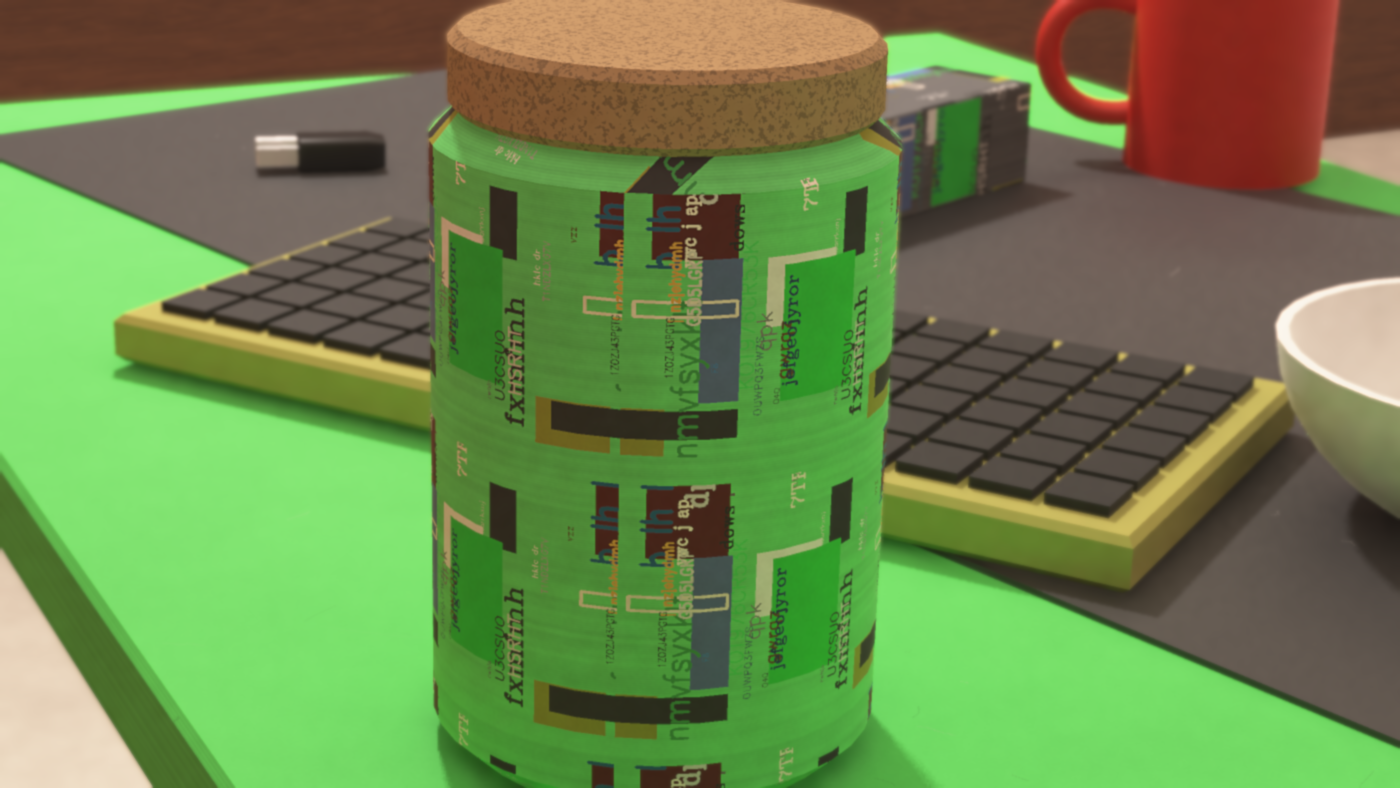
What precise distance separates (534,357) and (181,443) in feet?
0.76

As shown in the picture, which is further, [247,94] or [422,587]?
[247,94]

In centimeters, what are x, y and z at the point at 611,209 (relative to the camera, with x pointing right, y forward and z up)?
(-1.5, 40.9, 3.1)

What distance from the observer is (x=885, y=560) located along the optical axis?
0.57 meters

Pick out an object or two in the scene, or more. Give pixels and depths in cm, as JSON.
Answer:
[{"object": "plug", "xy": [324, 151], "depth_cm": 88.9}, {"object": "mug", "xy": [1211, 88], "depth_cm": 89.9}]

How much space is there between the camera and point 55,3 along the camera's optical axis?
9.822ft

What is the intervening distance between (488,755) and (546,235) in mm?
105

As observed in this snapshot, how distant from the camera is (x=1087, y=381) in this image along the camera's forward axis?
0.64 meters

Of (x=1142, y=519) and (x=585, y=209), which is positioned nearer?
(x=585, y=209)

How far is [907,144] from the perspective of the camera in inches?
33.25

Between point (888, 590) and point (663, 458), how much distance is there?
142 millimetres

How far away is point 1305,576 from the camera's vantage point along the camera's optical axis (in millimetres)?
562

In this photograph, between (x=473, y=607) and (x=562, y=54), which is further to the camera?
(x=473, y=607)

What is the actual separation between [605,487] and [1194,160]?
535mm

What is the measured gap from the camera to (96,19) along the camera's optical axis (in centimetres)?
302.6

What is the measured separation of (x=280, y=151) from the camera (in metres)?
0.89

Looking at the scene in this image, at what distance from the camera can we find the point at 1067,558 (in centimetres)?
55.2

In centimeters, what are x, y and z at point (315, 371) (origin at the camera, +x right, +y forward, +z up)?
(-10.3, 64.8, 0.6)
